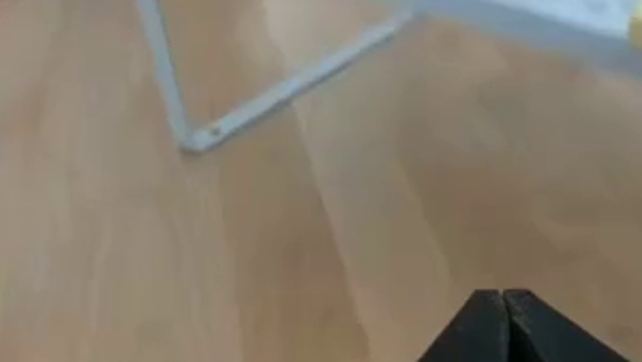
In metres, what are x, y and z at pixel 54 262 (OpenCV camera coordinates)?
(-0.118, 0.037, 0.331)

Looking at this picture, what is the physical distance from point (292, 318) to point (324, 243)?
1.78 inches

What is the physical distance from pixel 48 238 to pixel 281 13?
24.6 cm

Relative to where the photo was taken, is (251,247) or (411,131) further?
(411,131)

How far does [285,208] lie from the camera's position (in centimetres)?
34.6

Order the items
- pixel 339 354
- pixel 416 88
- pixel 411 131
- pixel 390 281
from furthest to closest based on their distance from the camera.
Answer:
pixel 416 88 > pixel 411 131 > pixel 390 281 > pixel 339 354

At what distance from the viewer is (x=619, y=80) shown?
0.413 m

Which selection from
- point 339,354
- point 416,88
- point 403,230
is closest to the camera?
point 339,354

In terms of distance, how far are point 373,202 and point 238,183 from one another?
2.82 inches

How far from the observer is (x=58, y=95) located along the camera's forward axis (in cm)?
44.6

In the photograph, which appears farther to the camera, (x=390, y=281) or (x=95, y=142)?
(x=95, y=142)

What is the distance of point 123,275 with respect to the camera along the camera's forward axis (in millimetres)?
321

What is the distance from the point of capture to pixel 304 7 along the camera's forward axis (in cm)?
51.9

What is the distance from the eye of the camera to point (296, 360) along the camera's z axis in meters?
0.274

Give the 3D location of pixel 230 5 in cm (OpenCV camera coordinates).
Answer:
(-6.4, -12.9, 52.8)

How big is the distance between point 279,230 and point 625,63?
7.56 inches

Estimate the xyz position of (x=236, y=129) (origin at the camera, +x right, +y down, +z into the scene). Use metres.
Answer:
(-0.045, -0.029, 0.400)

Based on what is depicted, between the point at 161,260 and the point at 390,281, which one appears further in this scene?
the point at 161,260

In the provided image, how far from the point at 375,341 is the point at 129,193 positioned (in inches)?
6.21

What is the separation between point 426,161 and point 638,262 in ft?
0.399

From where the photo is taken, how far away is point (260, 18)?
510 millimetres

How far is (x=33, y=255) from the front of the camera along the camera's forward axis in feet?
1.104

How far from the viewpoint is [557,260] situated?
0.301m
